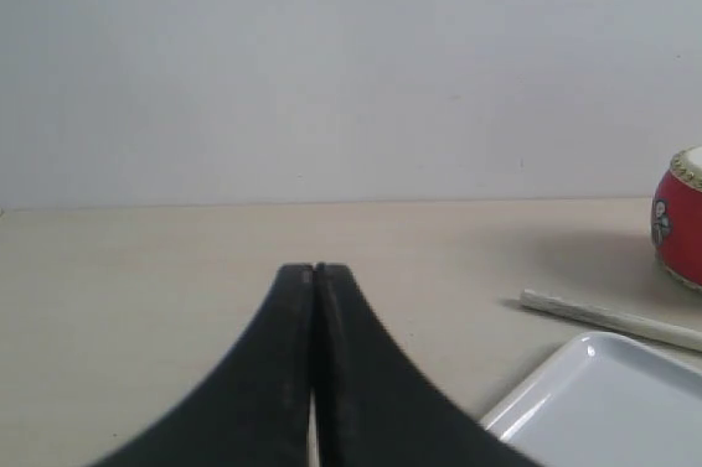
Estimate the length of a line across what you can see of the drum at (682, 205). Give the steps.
Real size ≈ 11.3 cm
Edges: (682, 151), (682, 281)
Size in pixels = 281 − 151 = 130 px
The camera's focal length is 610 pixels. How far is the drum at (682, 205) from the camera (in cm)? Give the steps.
Depth = focal length × real size ÷ size in pixels = 610 × 11.3 ÷ 130 = 53.0 cm
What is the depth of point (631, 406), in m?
0.40
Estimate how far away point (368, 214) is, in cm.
68.7
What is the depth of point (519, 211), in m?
0.69
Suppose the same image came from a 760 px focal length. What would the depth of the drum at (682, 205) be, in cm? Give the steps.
Depth = focal length × real size ÷ size in pixels = 760 × 11.3 ÷ 130 = 66.1 cm
